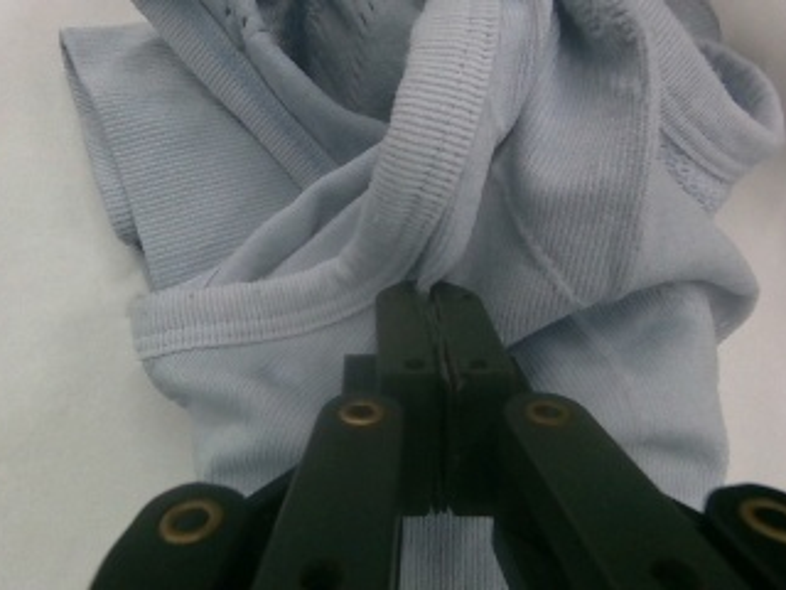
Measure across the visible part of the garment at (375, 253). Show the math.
Actual size ≈ 13.4 cm
Opposite edges: (143, 253), (735, 253)
Apparent size = 735 - 143 = 592 px
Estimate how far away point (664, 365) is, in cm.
10.6
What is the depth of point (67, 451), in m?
0.128
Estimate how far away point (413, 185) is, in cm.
9.1
